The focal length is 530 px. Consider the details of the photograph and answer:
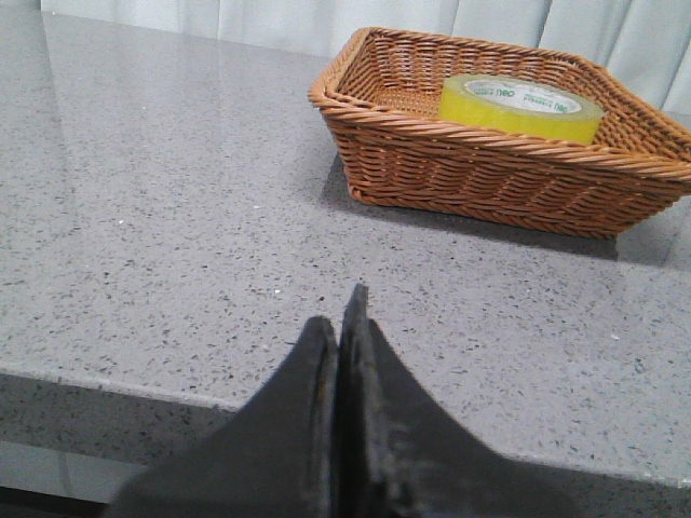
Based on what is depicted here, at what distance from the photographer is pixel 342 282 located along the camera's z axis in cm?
26.1

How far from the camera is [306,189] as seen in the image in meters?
0.35

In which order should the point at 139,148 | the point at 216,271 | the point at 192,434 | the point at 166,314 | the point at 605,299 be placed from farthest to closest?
the point at 139,148 → the point at 605,299 → the point at 216,271 → the point at 166,314 → the point at 192,434

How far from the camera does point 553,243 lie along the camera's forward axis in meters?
0.33

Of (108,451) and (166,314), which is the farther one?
(166,314)

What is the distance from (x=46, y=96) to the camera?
448mm

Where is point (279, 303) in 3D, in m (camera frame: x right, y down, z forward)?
(-0.030, 0.031, 0.238)

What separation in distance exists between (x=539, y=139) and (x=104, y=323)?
230 millimetres

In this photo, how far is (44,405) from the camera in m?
0.19

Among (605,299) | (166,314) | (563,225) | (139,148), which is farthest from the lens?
(139,148)

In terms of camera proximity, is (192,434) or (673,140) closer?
(192,434)

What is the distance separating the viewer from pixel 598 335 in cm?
25.0

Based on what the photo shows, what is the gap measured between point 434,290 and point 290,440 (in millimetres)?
206

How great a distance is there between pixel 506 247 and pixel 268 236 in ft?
0.46

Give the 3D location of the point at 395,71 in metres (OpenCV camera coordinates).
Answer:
(0.054, -0.180, 0.584)

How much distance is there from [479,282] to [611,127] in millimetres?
233

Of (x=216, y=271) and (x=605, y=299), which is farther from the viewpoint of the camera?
(x=605, y=299)

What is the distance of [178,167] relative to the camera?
355mm

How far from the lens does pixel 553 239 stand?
1.092 ft

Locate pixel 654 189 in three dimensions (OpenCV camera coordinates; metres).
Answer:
(0.168, -0.025, 0.290)

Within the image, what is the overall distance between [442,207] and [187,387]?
0.20 m

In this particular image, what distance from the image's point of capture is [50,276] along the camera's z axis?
0.24 m
